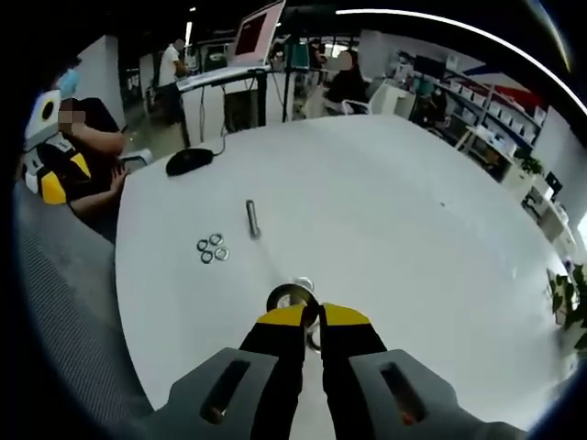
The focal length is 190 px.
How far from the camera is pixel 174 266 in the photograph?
0.203m

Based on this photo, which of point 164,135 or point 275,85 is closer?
point 275,85

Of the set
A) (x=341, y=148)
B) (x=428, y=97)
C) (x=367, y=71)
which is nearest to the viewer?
(x=341, y=148)

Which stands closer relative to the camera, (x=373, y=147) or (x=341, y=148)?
(x=341, y=148)

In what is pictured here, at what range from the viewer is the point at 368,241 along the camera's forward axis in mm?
266

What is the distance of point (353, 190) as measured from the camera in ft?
1.126

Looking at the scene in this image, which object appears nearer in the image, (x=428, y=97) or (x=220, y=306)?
(x=220, y=306)

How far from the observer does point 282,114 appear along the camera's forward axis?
1926mm

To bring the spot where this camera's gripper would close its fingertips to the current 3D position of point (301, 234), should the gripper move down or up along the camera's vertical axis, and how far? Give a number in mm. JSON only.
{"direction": "up", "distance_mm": 35}

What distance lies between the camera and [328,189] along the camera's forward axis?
337 mm

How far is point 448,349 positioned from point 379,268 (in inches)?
6.15

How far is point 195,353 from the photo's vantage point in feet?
0.456

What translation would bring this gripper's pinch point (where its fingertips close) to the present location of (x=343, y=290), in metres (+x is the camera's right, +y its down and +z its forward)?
(0.030, 0.027, 0.085)

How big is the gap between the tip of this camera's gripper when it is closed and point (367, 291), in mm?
108

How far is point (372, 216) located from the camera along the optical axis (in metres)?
0.301

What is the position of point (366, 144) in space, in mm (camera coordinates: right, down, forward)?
(163, -210, 500)

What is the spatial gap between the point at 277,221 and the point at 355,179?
186 millimetres

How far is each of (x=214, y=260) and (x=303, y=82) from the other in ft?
11.789

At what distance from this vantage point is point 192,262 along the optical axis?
212 millimetres

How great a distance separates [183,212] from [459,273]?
18.12 inches

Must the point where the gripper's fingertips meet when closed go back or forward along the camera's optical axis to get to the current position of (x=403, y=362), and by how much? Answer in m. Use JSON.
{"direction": "back", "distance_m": 0.081}

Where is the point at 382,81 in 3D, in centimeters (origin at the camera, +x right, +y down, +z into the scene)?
(89.2, -167.5, 178.8)

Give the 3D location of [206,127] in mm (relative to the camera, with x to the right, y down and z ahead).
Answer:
(-1046, -940, 1638)

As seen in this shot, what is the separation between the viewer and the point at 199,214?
0.879 ft

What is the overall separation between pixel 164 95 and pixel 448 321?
401.6cm

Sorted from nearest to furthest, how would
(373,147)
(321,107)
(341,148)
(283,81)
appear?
(341,148) < (373,147) < (283,81) < (321,107)

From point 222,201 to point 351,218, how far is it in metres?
0.208
